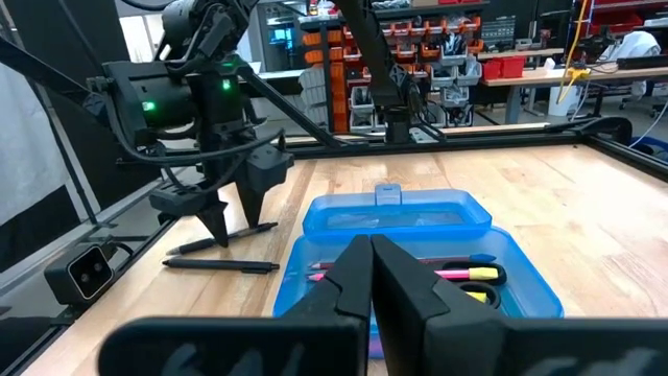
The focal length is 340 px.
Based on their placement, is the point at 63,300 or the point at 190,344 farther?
the point at 63,300

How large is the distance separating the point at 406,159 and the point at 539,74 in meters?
1.84

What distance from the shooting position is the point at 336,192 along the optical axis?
0.55 m

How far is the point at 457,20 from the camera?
6.206ft

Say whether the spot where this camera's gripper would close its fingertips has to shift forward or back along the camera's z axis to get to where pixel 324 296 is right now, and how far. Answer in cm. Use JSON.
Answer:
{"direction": "back", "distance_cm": 4.4}

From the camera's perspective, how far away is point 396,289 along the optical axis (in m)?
0.07

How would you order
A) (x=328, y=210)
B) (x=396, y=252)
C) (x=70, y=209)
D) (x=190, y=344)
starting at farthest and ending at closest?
1. (x=70, y=209)
2. (x=328, y=210)
3. (x=396, y=252)
4. (x=190, y=344)

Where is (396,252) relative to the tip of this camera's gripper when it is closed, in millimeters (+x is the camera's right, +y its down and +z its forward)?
(5, -2, -20)

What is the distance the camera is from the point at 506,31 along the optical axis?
339.5 cm

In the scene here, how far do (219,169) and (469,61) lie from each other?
1974 mm

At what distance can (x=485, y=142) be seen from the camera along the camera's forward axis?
682 mm

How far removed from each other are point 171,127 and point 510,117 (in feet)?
8.19

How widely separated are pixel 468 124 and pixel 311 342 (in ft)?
7.52

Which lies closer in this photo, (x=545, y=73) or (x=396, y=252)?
(x=396, y=252)

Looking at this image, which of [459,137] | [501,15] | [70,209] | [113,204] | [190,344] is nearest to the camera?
[190,344]

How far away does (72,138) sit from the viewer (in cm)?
214.5

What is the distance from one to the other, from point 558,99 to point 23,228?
4.00 m

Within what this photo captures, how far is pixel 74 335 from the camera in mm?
307

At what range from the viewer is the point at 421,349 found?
5.9 centimetres

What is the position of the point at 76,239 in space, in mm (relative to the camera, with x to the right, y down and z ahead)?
(-1635, 315, 2120)

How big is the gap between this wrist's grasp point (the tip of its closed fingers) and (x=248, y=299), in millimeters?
262

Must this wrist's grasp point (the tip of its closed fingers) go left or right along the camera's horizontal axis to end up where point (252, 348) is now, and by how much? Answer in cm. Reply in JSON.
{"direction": "left", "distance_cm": 1.9}

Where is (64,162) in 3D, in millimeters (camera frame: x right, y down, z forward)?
(-1693, -172, 2093)

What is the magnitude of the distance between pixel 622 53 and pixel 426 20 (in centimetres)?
152.4

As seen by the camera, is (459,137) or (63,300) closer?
(63,300)

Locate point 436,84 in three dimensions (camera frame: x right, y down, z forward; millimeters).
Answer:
(616, -640, 2042)

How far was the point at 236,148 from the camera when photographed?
37.9 centimetres
